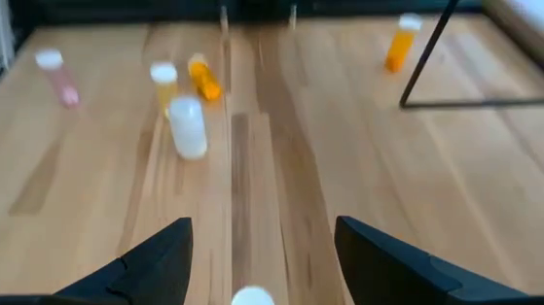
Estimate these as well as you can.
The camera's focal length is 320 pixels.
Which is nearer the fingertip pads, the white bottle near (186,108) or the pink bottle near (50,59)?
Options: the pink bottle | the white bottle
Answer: the white bottle
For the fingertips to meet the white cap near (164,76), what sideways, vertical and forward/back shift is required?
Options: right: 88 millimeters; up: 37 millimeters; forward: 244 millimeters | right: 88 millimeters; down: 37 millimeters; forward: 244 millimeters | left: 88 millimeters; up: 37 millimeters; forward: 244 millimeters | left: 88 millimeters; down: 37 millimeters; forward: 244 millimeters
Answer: left: 88 millimeters; up: 37 millimeters; forward: 244 millimeters
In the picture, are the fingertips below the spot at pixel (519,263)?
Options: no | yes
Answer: no
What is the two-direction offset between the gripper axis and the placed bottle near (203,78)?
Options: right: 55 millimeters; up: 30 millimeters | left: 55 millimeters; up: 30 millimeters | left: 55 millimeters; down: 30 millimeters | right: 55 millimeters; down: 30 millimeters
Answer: left: 55 millimeters; up: 30 millimeters
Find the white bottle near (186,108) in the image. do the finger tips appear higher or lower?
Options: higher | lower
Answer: lower
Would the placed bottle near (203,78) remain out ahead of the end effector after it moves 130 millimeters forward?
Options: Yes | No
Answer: Yes
